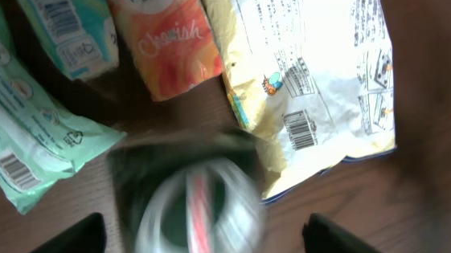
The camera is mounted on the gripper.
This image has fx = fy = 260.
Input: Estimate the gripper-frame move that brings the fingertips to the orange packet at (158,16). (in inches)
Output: 1.0 in left, 2.7 in up, 3.9 in forward
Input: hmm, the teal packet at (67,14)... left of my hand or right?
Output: left
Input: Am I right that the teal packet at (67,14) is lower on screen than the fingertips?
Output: no
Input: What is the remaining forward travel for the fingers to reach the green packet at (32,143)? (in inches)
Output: roughly 2.1 in
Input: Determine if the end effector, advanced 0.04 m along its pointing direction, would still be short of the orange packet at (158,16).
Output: yes
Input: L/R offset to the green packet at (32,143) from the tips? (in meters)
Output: 0.091 m left
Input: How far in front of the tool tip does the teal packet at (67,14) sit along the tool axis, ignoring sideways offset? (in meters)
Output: roughly 0.062 m
